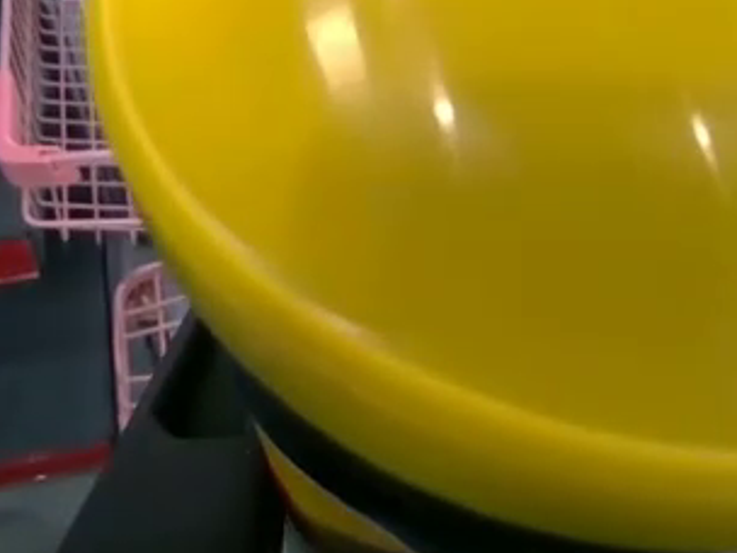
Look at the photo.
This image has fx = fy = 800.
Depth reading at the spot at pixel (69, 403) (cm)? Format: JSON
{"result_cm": 104.3}
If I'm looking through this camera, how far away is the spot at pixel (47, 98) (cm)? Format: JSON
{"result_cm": 59.1}
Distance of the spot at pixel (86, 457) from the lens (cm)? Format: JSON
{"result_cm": 103.8}
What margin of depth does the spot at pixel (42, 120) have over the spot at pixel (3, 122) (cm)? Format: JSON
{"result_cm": 7.6}
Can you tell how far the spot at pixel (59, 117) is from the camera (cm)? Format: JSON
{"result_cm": 59.8}
